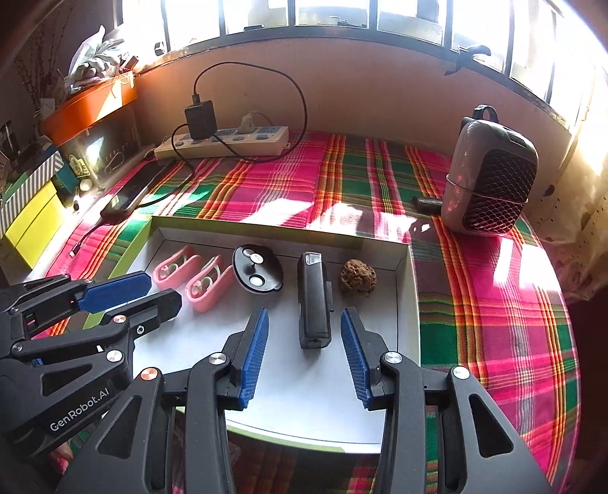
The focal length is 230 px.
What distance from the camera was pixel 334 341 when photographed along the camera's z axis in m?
0.157

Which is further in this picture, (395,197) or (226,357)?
(395,197)

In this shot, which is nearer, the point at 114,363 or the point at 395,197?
the point at 114,363

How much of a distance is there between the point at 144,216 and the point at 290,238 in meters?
0.216

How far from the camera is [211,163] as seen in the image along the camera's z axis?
0.337m

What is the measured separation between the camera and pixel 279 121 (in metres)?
0.404

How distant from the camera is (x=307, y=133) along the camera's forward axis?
0.402 meters

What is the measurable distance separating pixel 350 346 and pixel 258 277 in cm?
9.6

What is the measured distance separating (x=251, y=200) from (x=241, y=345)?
0.663 feet

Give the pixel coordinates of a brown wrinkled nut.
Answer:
(357, 276)

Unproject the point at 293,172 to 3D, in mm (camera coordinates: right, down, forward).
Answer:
(-12, -111, 303)

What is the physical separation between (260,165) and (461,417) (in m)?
0.348

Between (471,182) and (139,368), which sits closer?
(139,368)

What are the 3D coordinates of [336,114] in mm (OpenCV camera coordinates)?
(64, -262, 378)

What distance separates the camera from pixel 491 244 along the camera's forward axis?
0.717ft

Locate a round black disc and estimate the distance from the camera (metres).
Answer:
(257, 270), 0.175 metres

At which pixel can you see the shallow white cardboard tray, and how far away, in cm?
[408,304], 15.0 cm

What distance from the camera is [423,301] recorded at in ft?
0.576

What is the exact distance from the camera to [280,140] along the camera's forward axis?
0.331 m

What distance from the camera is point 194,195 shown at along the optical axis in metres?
0.275
